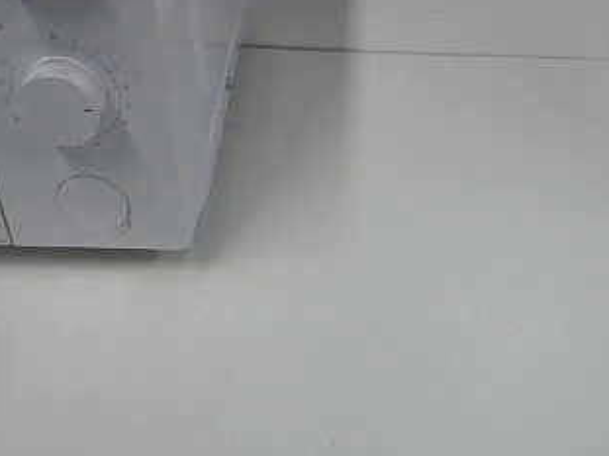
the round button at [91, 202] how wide 3.5 cm
